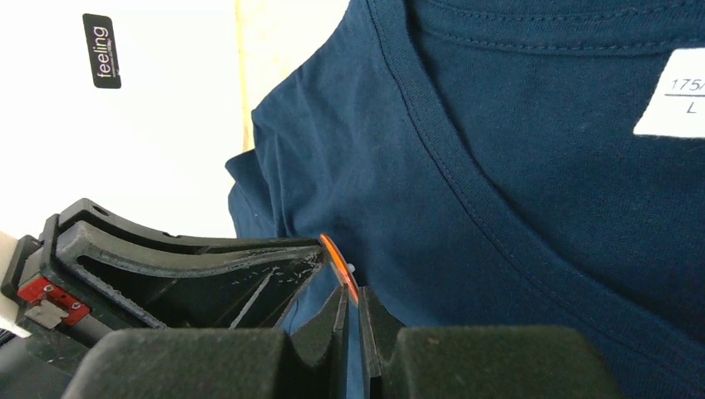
Please tell me the depth of the point at (674, 243) as seen from the camera.
(A) 3.8 cm (B) 7.5 cm (C) 1.9 cm (D) 14.8 cm
Answer: B
Quick one: depth of the point at (279, 89)?
(A) 20.5 cm (B) 13.0 cm
Answer: A
For this photo, is the point at (561, 139) or the point at (446, 91) closer to the camera?
(A) the point at (446, 91) (B) the point at (561, 139)
Answer: B
Give me the depth of the point at (72, 253).
(A) 5.5 cm (B) 8.1 cm (C) 11.8 cm
Answer: C
